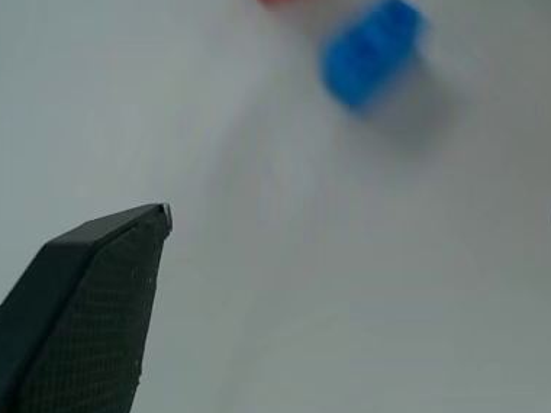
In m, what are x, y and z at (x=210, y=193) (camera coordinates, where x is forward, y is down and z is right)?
(0.185, -0.004, -0.020)

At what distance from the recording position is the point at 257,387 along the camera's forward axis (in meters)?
0.156

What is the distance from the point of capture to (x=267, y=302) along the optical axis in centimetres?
16.8

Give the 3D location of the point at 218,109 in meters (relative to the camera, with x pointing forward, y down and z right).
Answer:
(0.197, -0.033, -0.019)

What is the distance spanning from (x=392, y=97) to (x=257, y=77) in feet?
0.155

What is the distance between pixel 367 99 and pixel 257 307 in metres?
0.077

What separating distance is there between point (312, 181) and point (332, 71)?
0.036 metres

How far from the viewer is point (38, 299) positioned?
0.229 ft

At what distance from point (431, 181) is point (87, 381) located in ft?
0.428

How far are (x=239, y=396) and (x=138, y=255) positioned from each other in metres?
0.075

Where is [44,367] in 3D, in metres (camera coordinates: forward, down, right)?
(0.064, 0.017, -0.024)

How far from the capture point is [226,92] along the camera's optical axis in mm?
199

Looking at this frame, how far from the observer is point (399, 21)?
0.181 metres

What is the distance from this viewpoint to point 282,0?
0.689ft

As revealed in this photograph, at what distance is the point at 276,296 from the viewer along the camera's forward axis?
0.169 metres

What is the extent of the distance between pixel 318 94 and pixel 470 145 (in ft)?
0.176

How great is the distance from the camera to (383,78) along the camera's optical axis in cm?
18.7

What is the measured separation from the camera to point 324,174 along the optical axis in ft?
0.604
